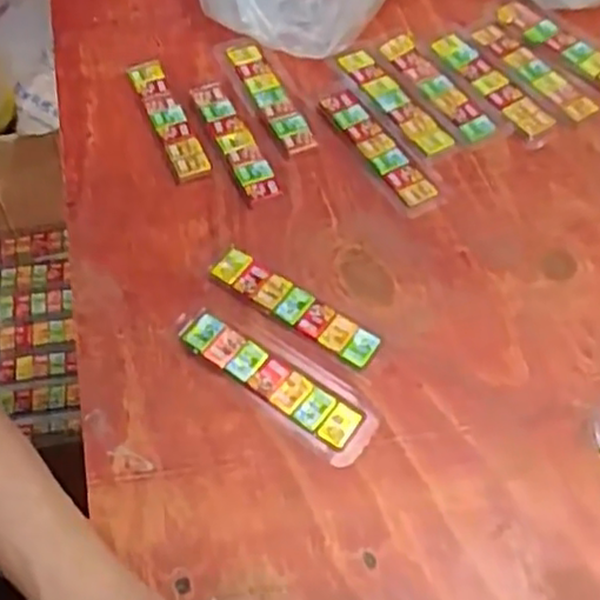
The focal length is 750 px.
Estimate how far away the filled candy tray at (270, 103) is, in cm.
57.2
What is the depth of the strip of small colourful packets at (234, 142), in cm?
55.0
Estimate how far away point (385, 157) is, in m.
0.546
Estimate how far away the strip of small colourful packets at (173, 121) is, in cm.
56.1
